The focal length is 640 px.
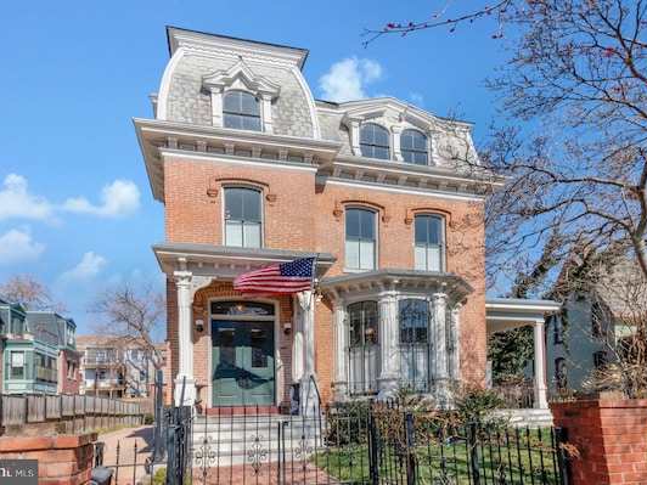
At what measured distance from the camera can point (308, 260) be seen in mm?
13594

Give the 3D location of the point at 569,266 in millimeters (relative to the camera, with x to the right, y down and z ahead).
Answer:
(4565, 451, 11710)

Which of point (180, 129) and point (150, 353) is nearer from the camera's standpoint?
point (180, 129)

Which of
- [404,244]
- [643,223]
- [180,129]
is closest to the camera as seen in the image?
[643,223]

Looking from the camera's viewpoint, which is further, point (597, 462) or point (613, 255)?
point (613, 255)

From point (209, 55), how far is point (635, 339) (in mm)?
12378

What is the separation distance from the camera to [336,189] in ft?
57.8

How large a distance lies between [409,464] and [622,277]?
31.9ft

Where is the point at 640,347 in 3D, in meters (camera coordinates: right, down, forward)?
(6.03, 1.99, 11.97)

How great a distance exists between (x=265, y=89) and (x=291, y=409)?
26.5ft

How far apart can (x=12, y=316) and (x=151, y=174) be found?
108ft

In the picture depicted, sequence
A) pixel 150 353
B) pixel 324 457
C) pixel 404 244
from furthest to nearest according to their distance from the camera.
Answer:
pixel 150 353 > pixel 404 244 > pixel 324 457

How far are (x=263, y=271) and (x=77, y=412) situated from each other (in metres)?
16.7

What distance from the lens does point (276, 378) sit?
1577 cm

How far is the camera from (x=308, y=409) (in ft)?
46.3

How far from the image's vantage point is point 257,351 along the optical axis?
52.3 feet

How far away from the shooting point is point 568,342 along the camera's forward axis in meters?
31.9

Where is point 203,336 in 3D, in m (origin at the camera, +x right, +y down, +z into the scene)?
(-2.84, 2.22, 15.31)

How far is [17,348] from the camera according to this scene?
147 feet

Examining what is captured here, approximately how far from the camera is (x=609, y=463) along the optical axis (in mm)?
5053

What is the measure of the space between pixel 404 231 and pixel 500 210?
799 centimetres

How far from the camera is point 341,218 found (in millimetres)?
17526

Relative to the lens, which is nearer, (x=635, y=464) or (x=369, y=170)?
(x=635, y=464)
